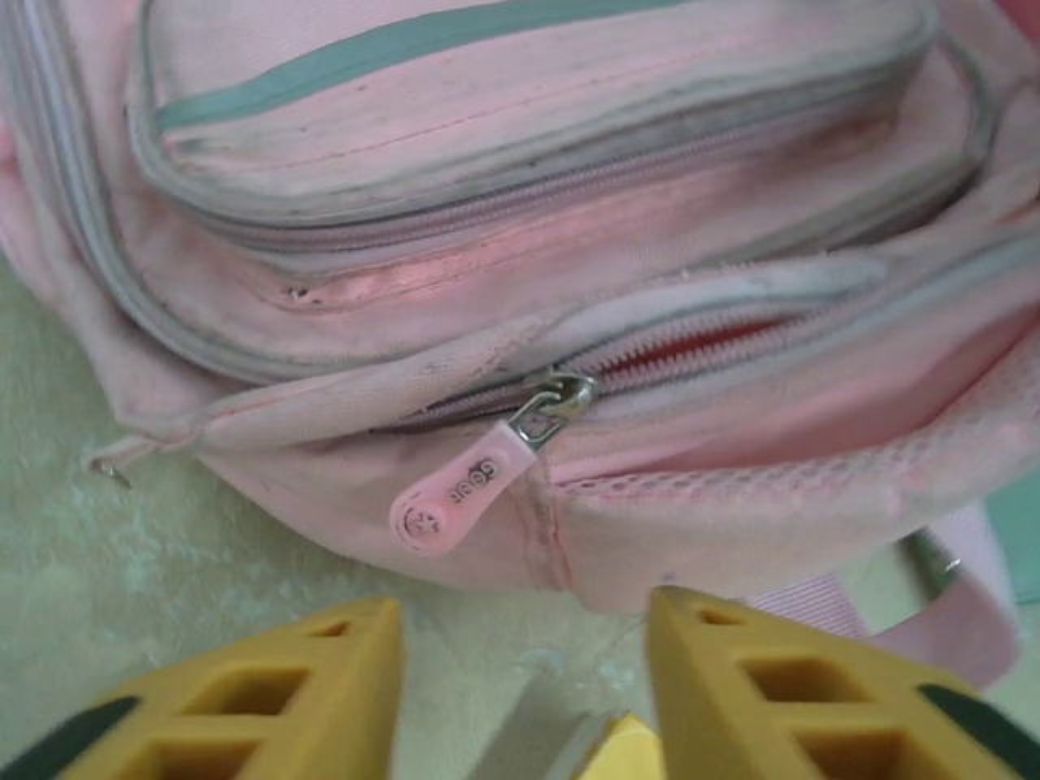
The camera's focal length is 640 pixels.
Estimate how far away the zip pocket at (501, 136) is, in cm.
16.1
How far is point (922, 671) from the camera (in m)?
0.066
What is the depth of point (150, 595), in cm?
17.3
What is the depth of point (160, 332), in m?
0.143
